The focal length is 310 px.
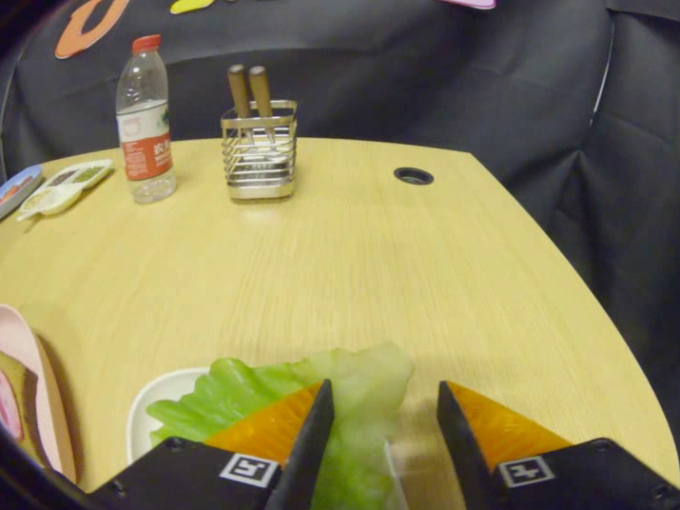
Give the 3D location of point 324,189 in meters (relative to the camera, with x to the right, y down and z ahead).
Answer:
(-0.021, -0.095, 0.384)

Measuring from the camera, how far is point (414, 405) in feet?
0.53

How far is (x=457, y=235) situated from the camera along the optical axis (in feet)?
1.05

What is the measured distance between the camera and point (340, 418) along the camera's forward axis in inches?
5.51

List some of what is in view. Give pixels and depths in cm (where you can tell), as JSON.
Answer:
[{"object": "white rounded tray", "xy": [145, 412]}, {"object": "pink plate", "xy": [1, 336]}, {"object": "pale wood-grain bench", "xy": [351, 260], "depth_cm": 27.7}]

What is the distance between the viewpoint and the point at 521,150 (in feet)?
2.06

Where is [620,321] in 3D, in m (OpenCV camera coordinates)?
(0.651, 0.186, 0.477)

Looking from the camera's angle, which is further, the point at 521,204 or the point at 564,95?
the point at 521,204

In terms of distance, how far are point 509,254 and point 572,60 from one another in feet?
2.19

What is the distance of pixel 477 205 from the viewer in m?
0.38

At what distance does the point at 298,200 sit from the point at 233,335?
211 mm

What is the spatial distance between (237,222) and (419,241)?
19.5cm

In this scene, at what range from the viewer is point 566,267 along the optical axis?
0.28m

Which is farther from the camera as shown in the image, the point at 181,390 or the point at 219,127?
the point at 219,127

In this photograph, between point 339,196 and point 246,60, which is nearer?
point 339,196

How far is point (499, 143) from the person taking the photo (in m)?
0.63

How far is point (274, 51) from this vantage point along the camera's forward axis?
501mm

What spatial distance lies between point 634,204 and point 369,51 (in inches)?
27.90
